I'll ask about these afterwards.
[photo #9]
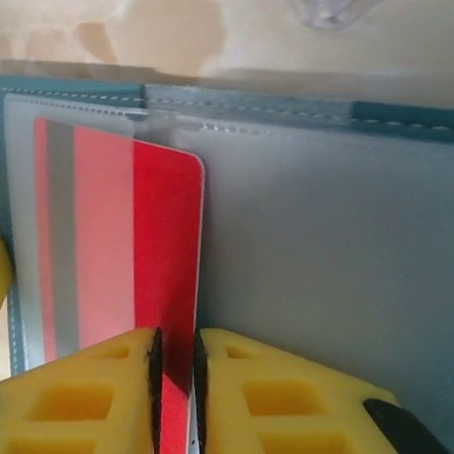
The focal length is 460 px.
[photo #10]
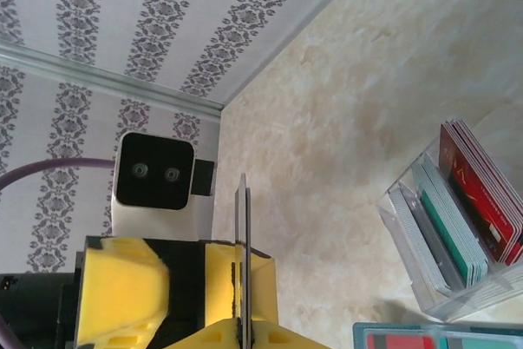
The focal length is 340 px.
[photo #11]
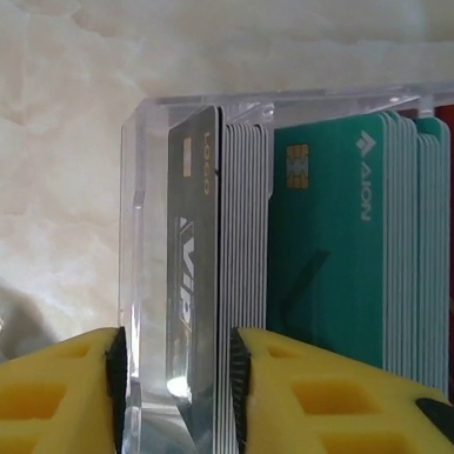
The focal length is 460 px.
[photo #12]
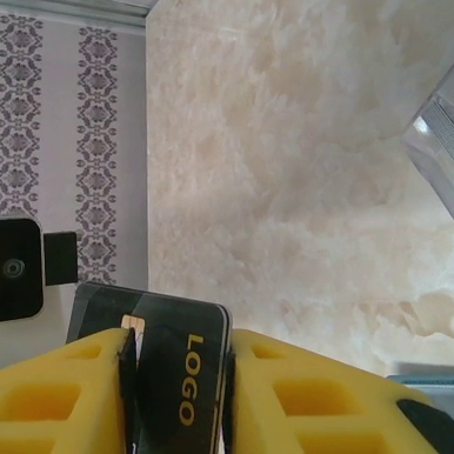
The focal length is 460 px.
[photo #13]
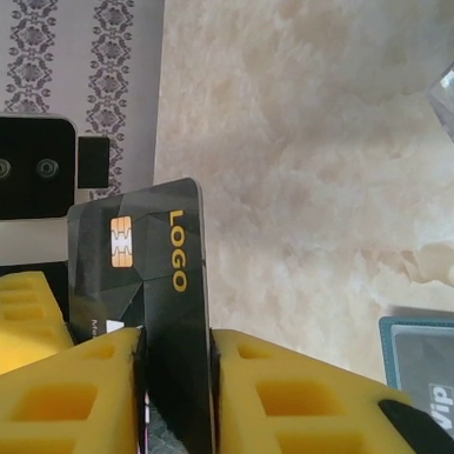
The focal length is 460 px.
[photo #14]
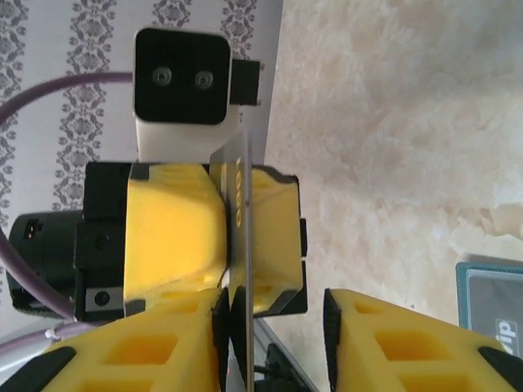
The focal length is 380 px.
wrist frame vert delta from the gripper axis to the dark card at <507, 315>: 5 in down
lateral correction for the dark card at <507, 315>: 6 in to the right
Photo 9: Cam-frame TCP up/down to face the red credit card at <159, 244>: Up
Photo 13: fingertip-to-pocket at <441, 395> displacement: 6 in to the right, 6 in down, 5 in forward
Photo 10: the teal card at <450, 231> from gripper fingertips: 7 in
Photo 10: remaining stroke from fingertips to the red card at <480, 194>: 5 in
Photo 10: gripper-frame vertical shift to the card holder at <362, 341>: 7 in down
